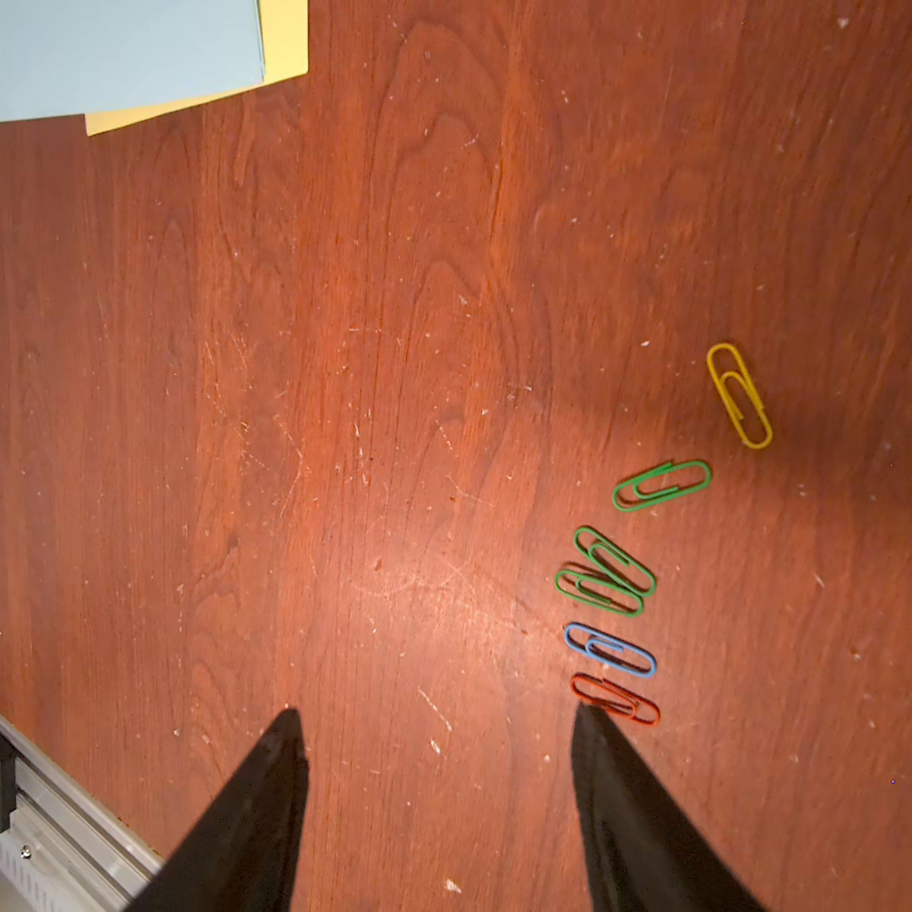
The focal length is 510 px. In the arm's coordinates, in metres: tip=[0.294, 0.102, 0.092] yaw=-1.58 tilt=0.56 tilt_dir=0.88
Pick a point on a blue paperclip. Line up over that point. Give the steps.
Blue paperclip: pixel (603, 647)
Where the gripper would land: (559, 581)
Error right in the image: about 0.015 m
Error up in the image: about -0.018 m
Image right, in the arm's axes = (cos(yaw), sin(yaw)) = (cos(-1.58), sin(-1.58)) = (-0.009, -1.000)
Image up, in the arm's axes = (-sin(yaw), cos(yaw)) = (1.000, -0.009)
Move = error right * image right + error up * image up = 0.015 * (-0.009, -1.000) + (-0.018) * (1.000, -0.009) = (-0.018, -0.015) m
Goal = tip + move = (0.294, 0.102) + (-0.018, -0.015) = (0.276, 0.087) m
Length of the move = sqrt((-0.018)^2 + (-0.015)^2) = 0.023 m
Lined up before the move (within 0.02 m)? 0.023 >= 0.02, so no
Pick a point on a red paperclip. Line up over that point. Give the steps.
Red paperclip: pixel (629, 701)
Where the gripper would land: (559, 581)
Error right in the image: about 0.024 m
Error up in the image: about -0.033 m
Image right, in the arm's axes = (cos(yaw), sin(yaw)) = (cos(-1.58), sin(-1.58)) = (-0.009, -1.000)
Image up, in the arm's axes = (-sin(yaw), cos(yaw)) = (1.000, -0.009)
Move = error right * image right + error up * image up = 0.024 * (-0.009, -1.000) + (-0.033) * (1.000, -0.009) = (-0.033, -0.024) m
Goal = tip + move = (0.294, 0.102) + (-0.033, -0.024) = (0.261, 0.078) m
Length of the move = sqrt((-0.033)^2 + (-0.024)^2) = 0.041 m
Lined up before the move (within 0.02 m)? 0.041 >= 0.02, so no
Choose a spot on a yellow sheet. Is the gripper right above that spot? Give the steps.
Yellow sheet: pixel (284, 30)
Where the gripper would land: (559, 581)
Error right in the image: about -0.110 m
Error up in the image: about 0.185 m
Image right, in the arm's axes = (cos(yaw), sin(yaw)) = (cos(-1.58), sin(-1.58)) = (-0.009, -1.000)
Image up, in the arm's axes = (-sin(yaw), cos(yaw)) = (1.000, -0.009)
Move = error right * image right + error up * image up = -0.110 * (-0.009, -1.000) + 0.185 * (1.000, -0.009) = (0.186, 0.108) m
Goal = tip + move = (0.294, 0.102) + (0.186, 0.108) = (0.480, 0.210) m
Length of the move = sqrt(0.186^2 + 0.108^2) = 0.215 m
Lined up (within 0.02 m)? 0.215 >= 0.02, so no
